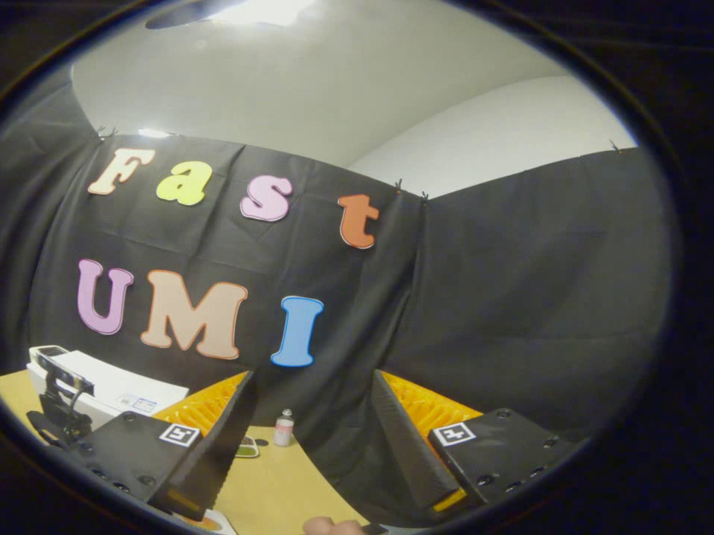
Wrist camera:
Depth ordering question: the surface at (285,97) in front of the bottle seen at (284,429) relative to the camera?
No
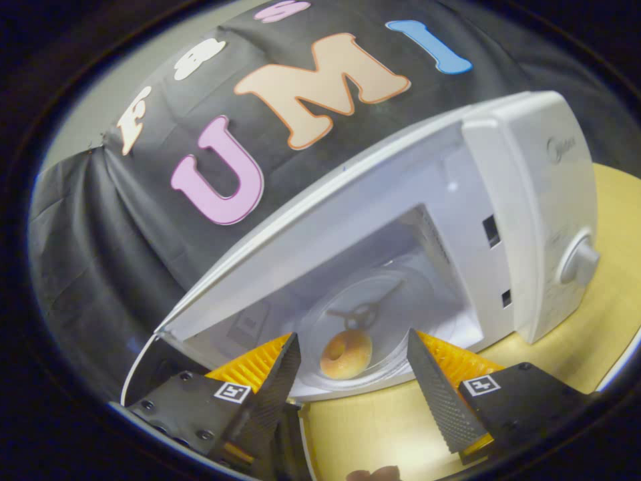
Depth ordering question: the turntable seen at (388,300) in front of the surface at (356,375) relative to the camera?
No
